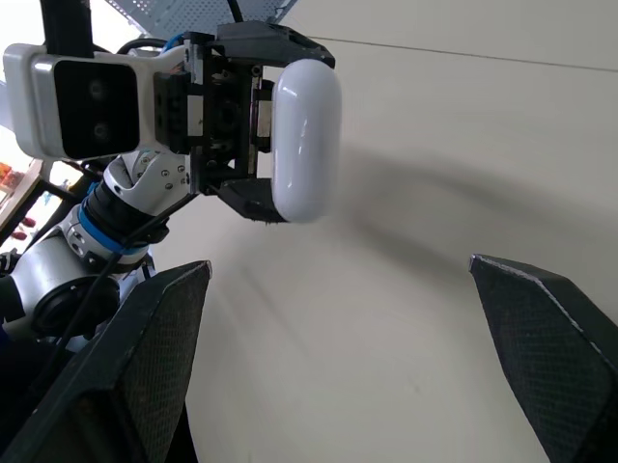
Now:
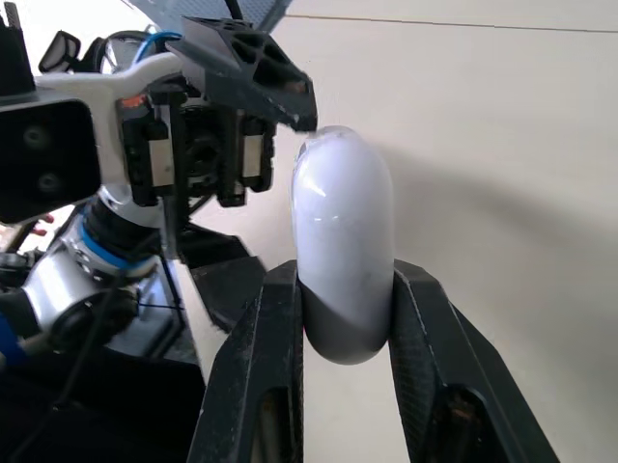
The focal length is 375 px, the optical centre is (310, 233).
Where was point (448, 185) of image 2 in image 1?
[418, 187]
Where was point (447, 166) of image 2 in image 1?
[418, 170]
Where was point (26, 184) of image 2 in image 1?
moved
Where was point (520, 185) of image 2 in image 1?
[482, 187]
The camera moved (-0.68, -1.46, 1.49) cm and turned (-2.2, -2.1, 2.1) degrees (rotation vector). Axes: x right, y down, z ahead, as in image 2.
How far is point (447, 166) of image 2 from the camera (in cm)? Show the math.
Match in image 1: (418, 170)
Lens distortion: small
Without the rotation = (418, 170) rotated by (2.2, 2.1, -2.1) degrees = (431, 150)
Shift in x = 431 − 447 = -16 px
Pixels from centre = 431 − 310 = 121 px
Depth = (focal length × move right − pixels from centre × move ahead) / shift = (375 × (-0.68) − 121 × 1.49) / (-16) = (-255 − 180.29) / (-16) = -435.29 / (-16) = 27.2 cm
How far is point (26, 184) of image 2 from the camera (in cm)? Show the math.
Match in image 1: it moved, so can't triangulate
Estimated depth ≈ 13.3 cm
